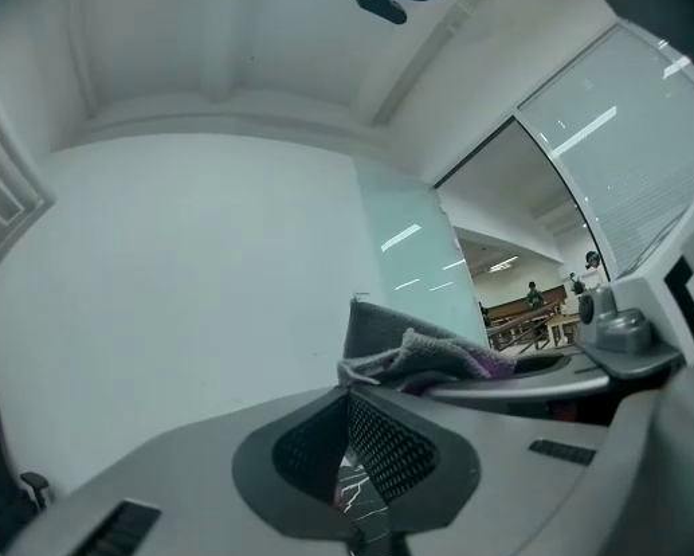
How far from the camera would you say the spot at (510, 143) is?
Depth: 203.0 cm.
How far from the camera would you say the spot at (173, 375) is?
Depth: 58.8 cm.
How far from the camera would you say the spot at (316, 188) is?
Depth: 118.0 cm.
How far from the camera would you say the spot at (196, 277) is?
Depth: 75.2 cm.
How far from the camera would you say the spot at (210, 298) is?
Depth: 75.1 cm.
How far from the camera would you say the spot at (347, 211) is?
Depth: 121.5 cm.
